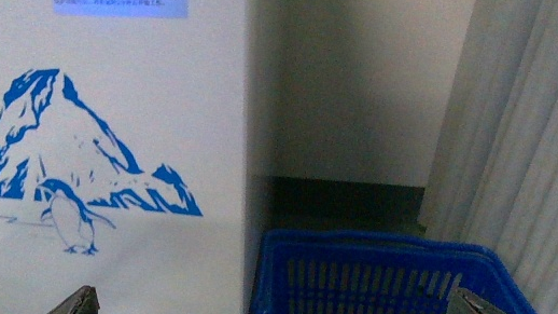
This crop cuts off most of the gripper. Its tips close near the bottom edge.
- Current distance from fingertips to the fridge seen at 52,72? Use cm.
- 28.3 centimeters.
